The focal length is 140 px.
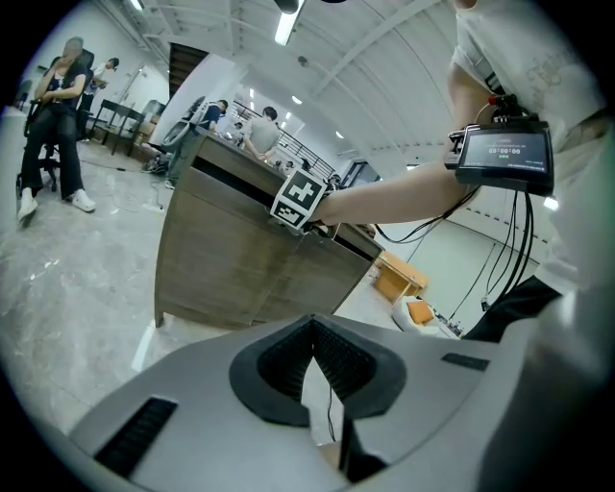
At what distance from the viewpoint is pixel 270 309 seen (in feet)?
1.806

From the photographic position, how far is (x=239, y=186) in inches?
13.70

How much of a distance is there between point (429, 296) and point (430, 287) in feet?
0.706

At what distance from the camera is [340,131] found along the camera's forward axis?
2785 millimetres

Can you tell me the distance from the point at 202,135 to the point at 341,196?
14.18 inches

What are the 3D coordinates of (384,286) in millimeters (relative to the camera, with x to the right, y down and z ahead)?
(1817, 1078, 3270)

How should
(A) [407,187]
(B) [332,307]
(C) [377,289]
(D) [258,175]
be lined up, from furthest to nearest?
(C) [377,289]
(B) [332,307]
(D) [258,175]
(A) [407,187]

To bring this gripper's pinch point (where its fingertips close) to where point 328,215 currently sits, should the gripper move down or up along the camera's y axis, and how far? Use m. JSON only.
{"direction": "up", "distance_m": 0.105}

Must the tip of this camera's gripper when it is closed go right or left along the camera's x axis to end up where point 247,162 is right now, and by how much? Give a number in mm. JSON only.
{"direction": "left", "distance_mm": 167}

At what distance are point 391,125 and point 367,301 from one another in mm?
3226

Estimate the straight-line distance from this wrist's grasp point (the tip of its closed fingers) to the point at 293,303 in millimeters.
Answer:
514

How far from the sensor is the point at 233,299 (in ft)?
1.529

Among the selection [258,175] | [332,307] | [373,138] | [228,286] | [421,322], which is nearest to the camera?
[258,175]

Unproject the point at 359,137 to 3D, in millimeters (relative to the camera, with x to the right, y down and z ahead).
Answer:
(1172, -2517, 2937)

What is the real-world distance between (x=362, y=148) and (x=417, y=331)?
3935 mm

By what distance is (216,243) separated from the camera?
37.5 centimetres

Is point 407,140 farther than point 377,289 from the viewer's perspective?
No

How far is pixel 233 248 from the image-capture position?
400 millimetres

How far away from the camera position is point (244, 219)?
1.243 feet

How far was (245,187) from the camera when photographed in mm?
354

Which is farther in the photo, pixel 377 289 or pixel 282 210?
pixel 377 289

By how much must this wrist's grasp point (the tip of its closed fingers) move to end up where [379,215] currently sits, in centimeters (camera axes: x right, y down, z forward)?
(11.3, -10.2, 13.2)

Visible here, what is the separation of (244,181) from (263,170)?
0.057 m

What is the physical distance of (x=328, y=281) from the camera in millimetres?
591

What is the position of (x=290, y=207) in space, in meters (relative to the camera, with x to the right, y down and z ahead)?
(-0.032, -0.058, 0.230)

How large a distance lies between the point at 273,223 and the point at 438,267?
4.129 m

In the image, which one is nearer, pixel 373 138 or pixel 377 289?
pixel 373 138
